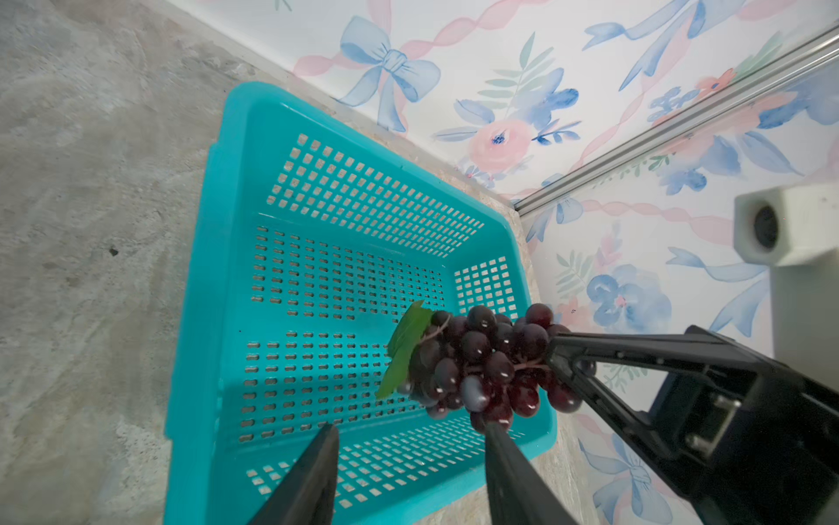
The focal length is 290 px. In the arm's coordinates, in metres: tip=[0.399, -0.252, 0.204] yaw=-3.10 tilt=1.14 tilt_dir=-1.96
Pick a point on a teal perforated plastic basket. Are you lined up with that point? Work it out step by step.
Teal perforated plastic basket: at (333, 234)
Where the gripper would land if lowered vertically: (243, 438)
Gap right in the picture ≈ 0.041 m
Gap up in the picture ≈ 0.181 m
Picture right, in the arm's axes = (cos(yaw), sin(yaw)) = (cos(-3.10), sin(-3.10)) = (-0.999, -0.042)
Picture up, in the arm's axes = (-sin(yaw), cos(yaw)) = (0.042, -0.999)
Move = gap right × picture right + gap up × picture up = 0.041 × (-0.999, -0.042) + 0.181 × (0.042, -0.999) = (-0.033, -0.183) m
New position = tip + move = (0.399, -0.252) + (-0.033, -0.183) = (0.366, -0.435) m
Length of the move = √((-0.033)² + (-0.183)²) = 0.186 m
Lined up (within 0.02 m)? 0.186 ≥ 0.02, so no
